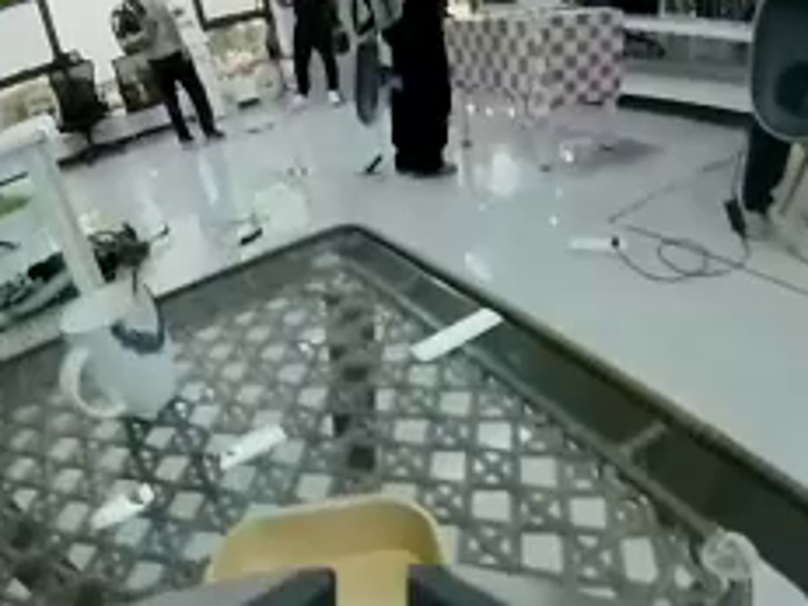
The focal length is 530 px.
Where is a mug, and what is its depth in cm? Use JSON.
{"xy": [117, 334], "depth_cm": 36.3}
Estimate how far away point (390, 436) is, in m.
0.369
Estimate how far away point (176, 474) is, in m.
0.370
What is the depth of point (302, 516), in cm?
25.8
